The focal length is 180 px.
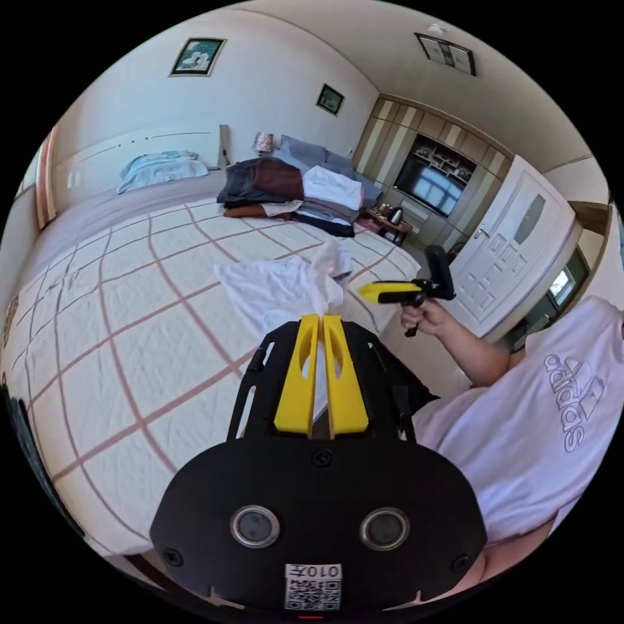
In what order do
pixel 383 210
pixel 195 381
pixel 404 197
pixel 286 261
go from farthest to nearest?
1. pixel 404 197
2. pixel 383 210
3. pixel 286 261
4. pixel 195 381

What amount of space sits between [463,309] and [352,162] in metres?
3.152

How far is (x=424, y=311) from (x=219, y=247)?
545mm

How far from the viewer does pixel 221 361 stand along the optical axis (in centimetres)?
26.4

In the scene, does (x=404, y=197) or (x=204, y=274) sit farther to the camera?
(x=404, y=197)

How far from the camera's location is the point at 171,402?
7.76 inches

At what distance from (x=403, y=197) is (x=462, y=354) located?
3607mm

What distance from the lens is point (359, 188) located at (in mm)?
697

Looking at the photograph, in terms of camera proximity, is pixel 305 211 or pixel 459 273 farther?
pixel 459 273

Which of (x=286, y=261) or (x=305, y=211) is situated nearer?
(x=286, y=261)

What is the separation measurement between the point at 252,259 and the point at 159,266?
9.98 inches

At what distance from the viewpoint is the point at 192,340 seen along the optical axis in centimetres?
26.6

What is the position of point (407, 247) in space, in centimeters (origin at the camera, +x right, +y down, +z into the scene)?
(167.6, -125.5, 287.3)

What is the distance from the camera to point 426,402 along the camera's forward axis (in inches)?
15.75

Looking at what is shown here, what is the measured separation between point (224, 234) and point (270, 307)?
35.2 cm

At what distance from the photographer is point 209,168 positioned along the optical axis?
3.970 ft

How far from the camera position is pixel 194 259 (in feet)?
1.321

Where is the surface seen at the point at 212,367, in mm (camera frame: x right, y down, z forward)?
(-157, 77, 253)

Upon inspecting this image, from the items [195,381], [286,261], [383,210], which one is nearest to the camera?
[195,381]

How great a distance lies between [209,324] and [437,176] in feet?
12.754

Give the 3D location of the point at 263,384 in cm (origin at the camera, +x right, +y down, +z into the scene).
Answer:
(-2.2, 2.9, 7.6)

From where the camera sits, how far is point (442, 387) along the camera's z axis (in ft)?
3.780

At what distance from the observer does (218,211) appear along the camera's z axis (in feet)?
2.040
